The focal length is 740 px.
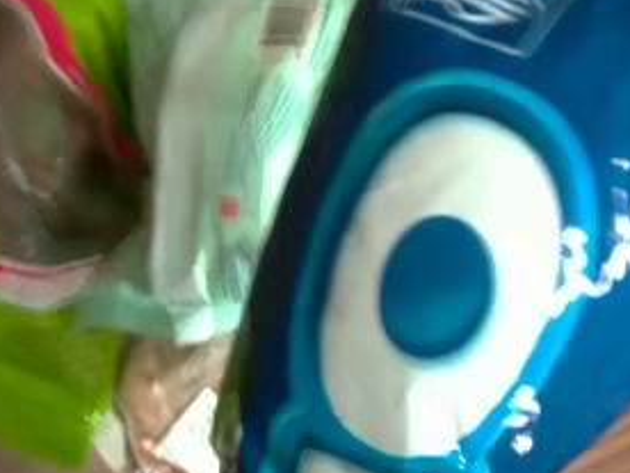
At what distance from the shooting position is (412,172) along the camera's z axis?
0.228ft

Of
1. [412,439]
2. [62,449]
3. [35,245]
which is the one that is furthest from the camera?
[62,449]

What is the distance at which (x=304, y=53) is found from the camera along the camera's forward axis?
21.2 centimetres

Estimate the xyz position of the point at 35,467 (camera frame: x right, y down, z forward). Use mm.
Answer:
(-112, 93, 298)

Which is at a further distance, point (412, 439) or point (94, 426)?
point (94, 426)

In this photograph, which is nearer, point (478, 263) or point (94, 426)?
point (478, 263)

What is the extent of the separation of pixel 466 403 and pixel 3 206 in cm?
17.2

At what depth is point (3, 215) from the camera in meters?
0.205

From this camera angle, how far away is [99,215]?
0.217 m

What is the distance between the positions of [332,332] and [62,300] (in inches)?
6.23

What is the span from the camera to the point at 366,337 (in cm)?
6.8

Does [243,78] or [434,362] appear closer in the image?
[434,362]

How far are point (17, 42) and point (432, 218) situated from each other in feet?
0.553

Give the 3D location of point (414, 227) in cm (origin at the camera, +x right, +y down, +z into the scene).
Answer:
(0.9, -0.1, 6.8)

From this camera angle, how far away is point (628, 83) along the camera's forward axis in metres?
0.068

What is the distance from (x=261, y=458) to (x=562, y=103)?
4.4 cm

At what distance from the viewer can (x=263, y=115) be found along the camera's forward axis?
205mm

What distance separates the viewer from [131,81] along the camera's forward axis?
228mm

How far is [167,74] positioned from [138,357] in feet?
0.310

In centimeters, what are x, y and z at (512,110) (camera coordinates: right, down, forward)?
(1.8, -1.2, 6.8)

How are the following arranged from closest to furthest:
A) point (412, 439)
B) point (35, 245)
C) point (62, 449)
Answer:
point (412, 439) → point (35, 245) → point (62, 449)

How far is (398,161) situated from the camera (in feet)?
0.231

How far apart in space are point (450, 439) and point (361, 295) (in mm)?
16
